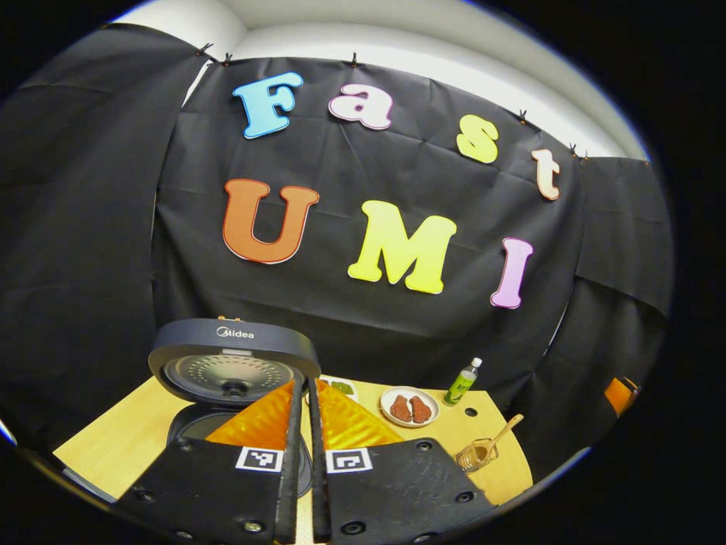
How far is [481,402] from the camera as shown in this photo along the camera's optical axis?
2.434ft

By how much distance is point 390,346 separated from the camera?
84.5 cm

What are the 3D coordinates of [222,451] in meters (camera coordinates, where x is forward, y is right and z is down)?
(0.053, -0.043, 0.070)

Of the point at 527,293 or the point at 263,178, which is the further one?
the point at 527,293

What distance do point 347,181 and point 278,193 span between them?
0.751ft

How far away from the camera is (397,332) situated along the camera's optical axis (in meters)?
0.84

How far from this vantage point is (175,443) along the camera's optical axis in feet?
0.16

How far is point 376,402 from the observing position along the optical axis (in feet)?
2.16

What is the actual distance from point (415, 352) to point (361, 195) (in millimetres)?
652

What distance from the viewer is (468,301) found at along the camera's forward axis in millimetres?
851

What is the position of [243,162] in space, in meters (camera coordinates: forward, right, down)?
(0.708, -0.393, -0.440)

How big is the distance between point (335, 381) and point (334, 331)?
19.4 cm

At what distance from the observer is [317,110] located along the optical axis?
705mm

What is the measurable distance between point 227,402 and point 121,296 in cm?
67.4

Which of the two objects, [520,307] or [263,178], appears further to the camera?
[520,307]

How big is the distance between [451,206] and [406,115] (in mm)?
417

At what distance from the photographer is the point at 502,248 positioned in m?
0.83

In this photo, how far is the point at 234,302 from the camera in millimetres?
759

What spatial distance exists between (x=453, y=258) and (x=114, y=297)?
120.4 cm

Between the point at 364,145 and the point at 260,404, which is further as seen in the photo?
the point at 364,145

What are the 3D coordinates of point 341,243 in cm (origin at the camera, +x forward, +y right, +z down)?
(79.9, -6.9, -10.8)
